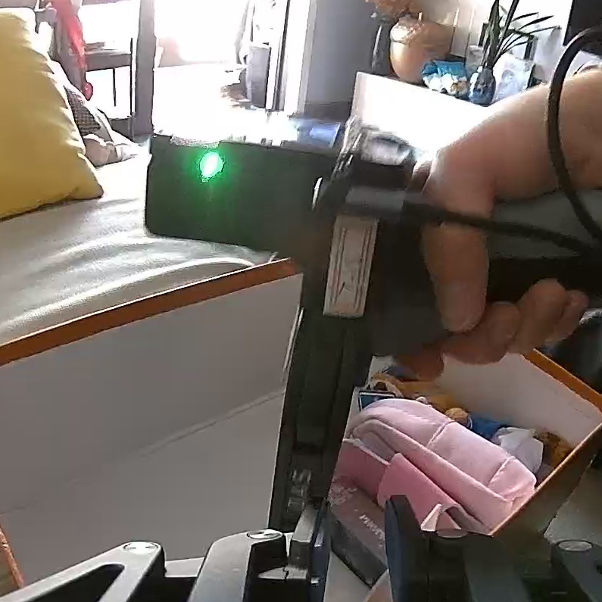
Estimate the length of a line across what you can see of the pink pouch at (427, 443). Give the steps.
Actual span ≈ 9.0 cm
Edge pixels: (370, 405), (519, 505)
Span in the image = √((519 − 370)² + (505 − 405)²) = 179 px
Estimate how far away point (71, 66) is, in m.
1.321
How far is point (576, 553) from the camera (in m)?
0.086
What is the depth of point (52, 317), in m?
0.429
